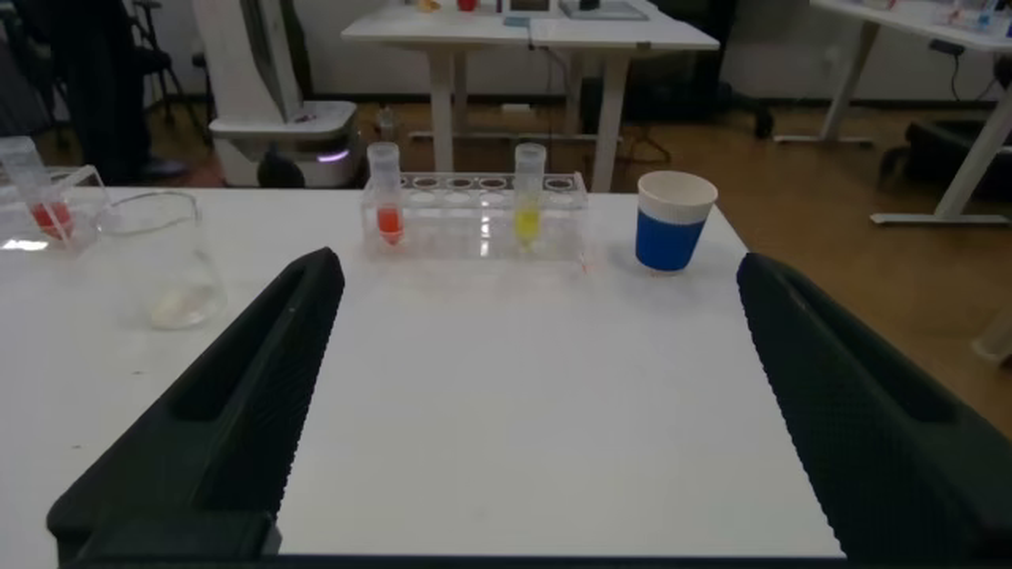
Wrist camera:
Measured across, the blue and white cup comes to 6.4 cm.
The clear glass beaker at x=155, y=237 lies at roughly 42.5 cm from the camera.
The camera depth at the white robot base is 221.2 cm.
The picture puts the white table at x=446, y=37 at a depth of 159.4 cm.
